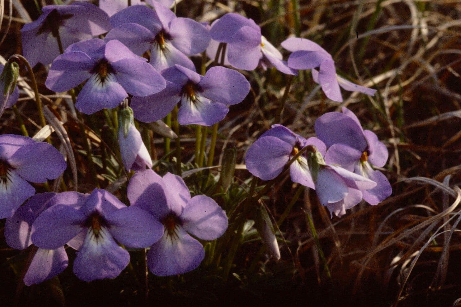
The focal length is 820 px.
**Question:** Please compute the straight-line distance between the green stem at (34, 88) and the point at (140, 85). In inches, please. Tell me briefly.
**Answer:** I get 1.3 inches.

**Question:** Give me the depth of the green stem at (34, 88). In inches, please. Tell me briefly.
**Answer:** The depth is 8.7 inches.

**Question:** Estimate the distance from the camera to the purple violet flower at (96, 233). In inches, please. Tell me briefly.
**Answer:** 8.1 inches or so.

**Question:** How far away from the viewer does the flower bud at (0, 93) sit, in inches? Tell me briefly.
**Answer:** It's 8.4 inches away.

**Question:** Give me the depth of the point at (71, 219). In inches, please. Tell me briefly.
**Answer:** Looks like 8.0 inches.

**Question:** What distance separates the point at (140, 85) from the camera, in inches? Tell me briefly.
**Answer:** Roughly 8.3 inches from the viewpoint.

